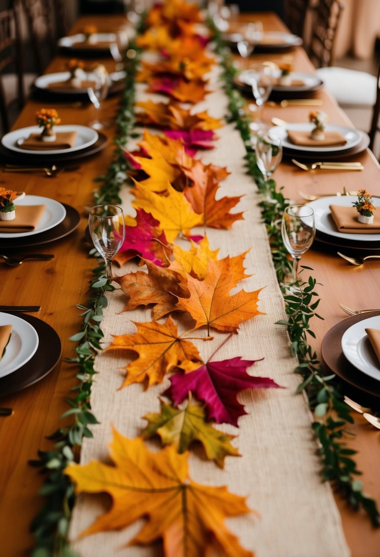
I'd like the real length of the wine glass at (297, 232), please. Give it in feet. Digits only.

0.6

How long is the stacked plate at (325, 151), measured along its longest visible side? Give it in feet. Digits only.

1.0

The tan folded napkin at (47, 145) length? Give it in feet. Digits only.

0.6

How far away does the wine glass at (297, 232) sit from the point where this was shot? Give it in feet. Digits only.

6.4

Find the distance between the wine glass at (297, 232) and the tan folded napkin at (47, 145). Give it in feet. Digits only.

3.1

